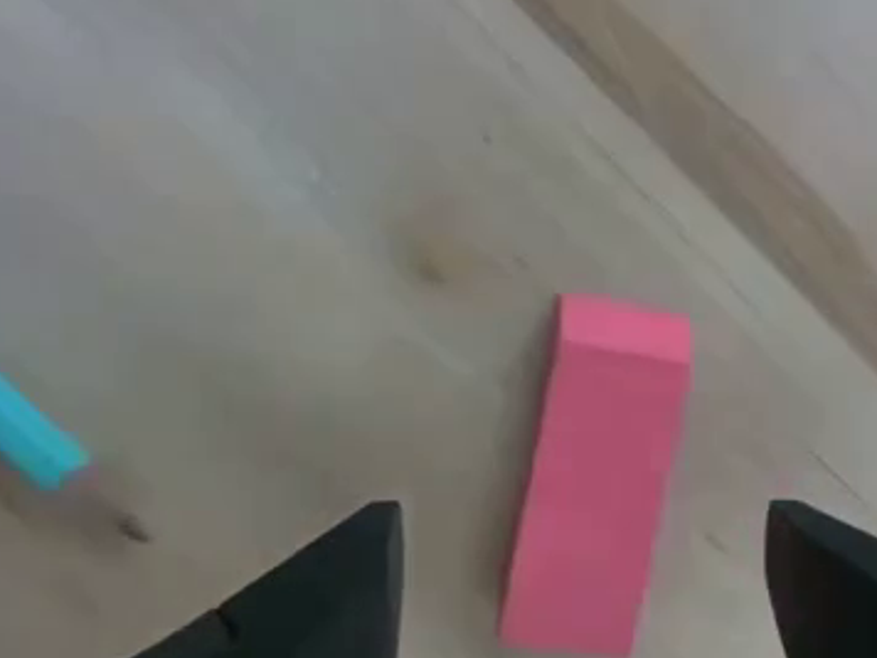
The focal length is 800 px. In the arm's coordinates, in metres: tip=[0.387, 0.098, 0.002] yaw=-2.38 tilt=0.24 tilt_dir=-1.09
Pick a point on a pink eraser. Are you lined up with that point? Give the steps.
Pink eraser: pixel (622, 343)
Spot straight below the gripper: (604, 522)
Error right in the picture ≈ 0.002 m
Error up in the picture ≈ 0.025 m
Picture right, in the arm's axes = (cos(yaw), sin(yaw)) = (cos(-2.38), sin(-2.38)) = (-0.724, -0.690)
Picture up, in the arm's axes = (-sin(yaw), cos(yaw)) = (0.690, -0.724)
Move = error right × picture right + error up × picture up = 0.002 × (-0.724, -0.690) + 0.025 × (0.690, -0.724) = (0.016, -0.019) m
New position = tip + move = (0.387, 0.098) + (0.016, -0.019) = (0.403, 0.079) m
Distance to move = √(0.016² + (-0.019)²) = 0.025 m
Lined up (within 0.02 m)? 0.025 ≥ 0.02, so no
